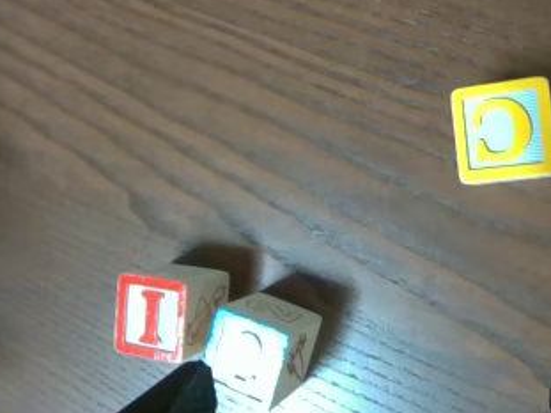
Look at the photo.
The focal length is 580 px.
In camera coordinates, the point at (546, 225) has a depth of 0.19 metres.
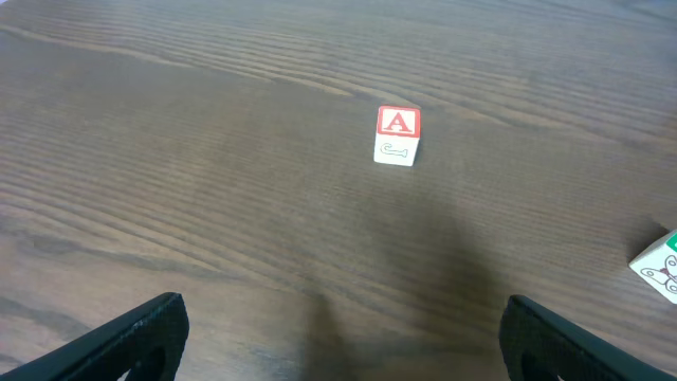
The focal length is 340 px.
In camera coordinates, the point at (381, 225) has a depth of 0.23 metres.
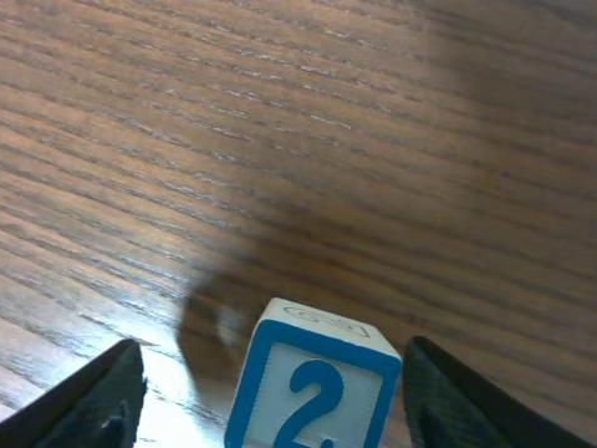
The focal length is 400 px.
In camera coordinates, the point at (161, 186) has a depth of 0.11 metres.
